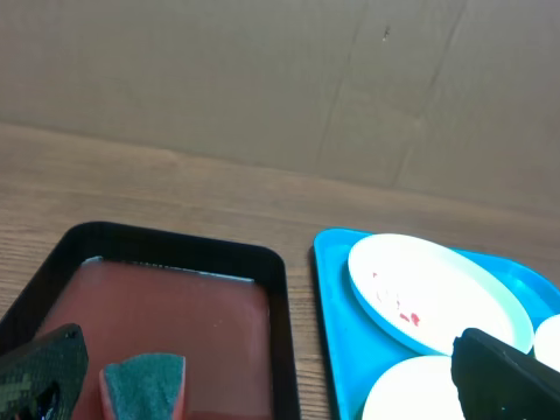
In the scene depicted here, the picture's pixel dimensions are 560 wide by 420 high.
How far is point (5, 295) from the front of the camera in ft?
0.94

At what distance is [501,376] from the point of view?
0.256 feet

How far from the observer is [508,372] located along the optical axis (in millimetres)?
76

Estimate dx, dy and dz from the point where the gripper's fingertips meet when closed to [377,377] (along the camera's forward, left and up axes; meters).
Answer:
(0.209, -0.081, -0.100)

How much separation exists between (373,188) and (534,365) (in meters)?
0.59

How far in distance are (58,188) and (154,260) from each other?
0.18 metres

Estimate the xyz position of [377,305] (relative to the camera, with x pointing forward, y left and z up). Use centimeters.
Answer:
(36.2, -9.2, -9.0)

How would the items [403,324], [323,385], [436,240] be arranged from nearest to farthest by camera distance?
[323,385]
[403,324]
[436,240]

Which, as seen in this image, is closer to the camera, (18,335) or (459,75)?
(18,335)

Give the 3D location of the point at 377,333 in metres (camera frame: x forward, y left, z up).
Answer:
(0.348, -0.089, -0.113)

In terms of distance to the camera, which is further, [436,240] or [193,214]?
[436,240]

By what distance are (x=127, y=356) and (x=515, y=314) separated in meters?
0.37

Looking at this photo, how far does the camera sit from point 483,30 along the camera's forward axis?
1.843 feet

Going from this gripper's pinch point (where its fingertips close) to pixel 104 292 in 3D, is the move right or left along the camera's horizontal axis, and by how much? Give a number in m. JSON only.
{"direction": "left", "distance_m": 0.142}

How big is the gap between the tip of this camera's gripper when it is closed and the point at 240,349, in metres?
0.21

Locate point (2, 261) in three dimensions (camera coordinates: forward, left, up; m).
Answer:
(0.318, 0.239, -0.045)

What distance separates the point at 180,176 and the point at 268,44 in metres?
0.23

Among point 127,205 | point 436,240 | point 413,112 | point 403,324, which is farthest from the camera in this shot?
point 413,112

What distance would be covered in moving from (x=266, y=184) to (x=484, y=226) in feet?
1.19

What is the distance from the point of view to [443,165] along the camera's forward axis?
0.67 meters

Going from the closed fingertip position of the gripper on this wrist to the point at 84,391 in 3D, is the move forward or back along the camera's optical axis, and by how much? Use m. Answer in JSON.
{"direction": "forward", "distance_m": 0.141}

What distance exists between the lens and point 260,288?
357 millimetres

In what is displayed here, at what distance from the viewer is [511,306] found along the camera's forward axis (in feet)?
1.31

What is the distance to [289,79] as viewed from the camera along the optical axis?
56.6 centimetres

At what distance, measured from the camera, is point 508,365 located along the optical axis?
0.08 meters

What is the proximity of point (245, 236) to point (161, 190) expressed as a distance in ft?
0.44

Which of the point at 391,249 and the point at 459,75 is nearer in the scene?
the point at 391,249
